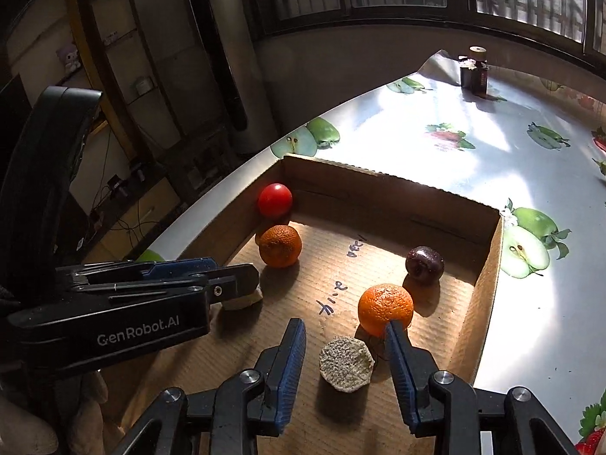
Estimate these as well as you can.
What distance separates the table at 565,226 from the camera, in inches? 7.6in
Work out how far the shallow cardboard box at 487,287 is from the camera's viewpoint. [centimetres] 14.4cm
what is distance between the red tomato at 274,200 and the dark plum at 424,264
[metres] 0.136m
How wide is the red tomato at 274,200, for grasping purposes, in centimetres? 3.4cm
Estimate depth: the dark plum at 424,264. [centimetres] 16.8cm
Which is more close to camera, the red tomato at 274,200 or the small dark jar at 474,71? The red tomato
